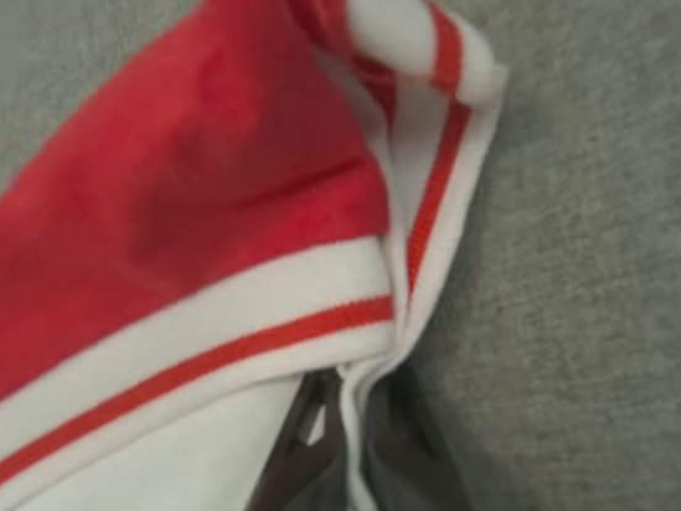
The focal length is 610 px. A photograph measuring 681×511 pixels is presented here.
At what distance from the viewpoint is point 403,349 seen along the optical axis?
8.7cm

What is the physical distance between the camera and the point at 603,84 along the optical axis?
0.08m

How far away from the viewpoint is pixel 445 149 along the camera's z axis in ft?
0.30

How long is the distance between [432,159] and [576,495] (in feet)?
0.16

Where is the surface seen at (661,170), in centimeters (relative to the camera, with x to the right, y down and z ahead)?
(4.0, -1.1, 7.8)

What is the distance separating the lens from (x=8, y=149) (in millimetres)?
158

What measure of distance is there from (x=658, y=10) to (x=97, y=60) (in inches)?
4.64

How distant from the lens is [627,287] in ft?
0.25

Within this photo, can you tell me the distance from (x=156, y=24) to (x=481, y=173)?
0.279 ft

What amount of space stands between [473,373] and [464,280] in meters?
0.01

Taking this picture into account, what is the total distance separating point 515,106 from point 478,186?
0.041 feet

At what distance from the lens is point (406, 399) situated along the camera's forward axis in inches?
3.30

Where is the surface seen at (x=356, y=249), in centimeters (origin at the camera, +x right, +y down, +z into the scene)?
(0.2, -0.1, 9.0)

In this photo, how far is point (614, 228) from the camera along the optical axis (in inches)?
3.12

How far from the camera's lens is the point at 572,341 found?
79 mm

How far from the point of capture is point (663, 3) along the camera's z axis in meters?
0.08

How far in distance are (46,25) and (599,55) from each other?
13.9cm

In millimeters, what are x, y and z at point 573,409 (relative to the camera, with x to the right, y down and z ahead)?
(30, 20, 77)
